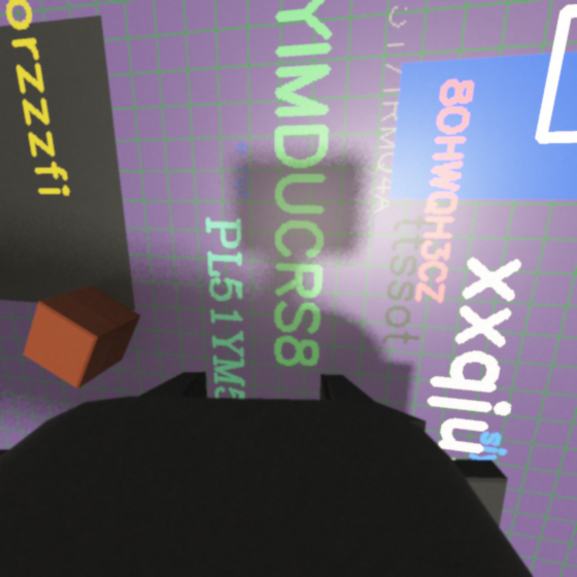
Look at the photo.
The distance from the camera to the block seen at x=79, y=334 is 4.1 inches.
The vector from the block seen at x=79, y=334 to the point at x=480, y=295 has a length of 5.4 inches.
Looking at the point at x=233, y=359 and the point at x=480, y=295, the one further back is the point at x=233, y=359.
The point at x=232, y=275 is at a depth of 4.6 inches.
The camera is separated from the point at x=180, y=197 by 4.4 inches.
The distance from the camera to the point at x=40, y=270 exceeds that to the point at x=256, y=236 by 0.8 inches.
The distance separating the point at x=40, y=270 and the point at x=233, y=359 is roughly 3.6 inches.
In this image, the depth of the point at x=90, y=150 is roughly 4.5 inches.
